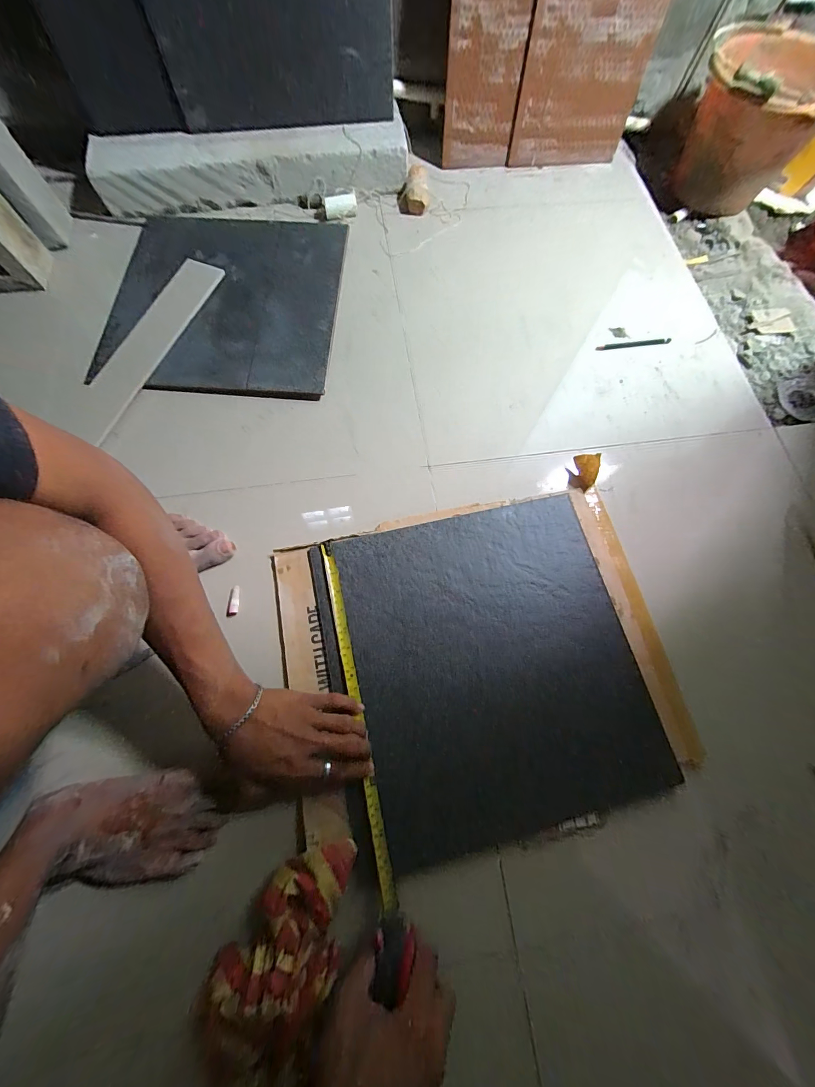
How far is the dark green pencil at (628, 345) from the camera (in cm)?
66.4
